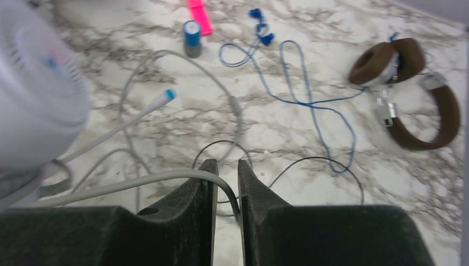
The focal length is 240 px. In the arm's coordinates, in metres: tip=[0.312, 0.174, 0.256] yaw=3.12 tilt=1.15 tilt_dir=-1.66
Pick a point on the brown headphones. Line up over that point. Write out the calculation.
Brown headphones: at (391, 62)
Spot straight below the gripper: (211, 187)
Gap right in the picture ≈ 0.293 m
Gap up in the picture ≈ 0.198 m
Picture right, in the arm's axes = (cos(yaw), sin(yaw)) = (cos(3.12), sin(3.12)) = (-1.000, 0.022)
Picture up, in the arm's axes = (-sin(yaw), cos(yaw)) = (-0.022, -1.000)
Move = gap right × picture right + gap up × picture up = 0.293 × (-1.000, 0.022) + 0.198 × (-0.022, -1.000) = (-0.297, -0.192) m
Target = tip + move = (0.312, 0.174) + (-0.297, -0.192) = (0.015, -0.018) m
Length of the move = √((-0.297)² + (-0.192)²) = 0.354 m
Already lined up (within 0.02 m)? 0.354 ≥ 0.02, so no
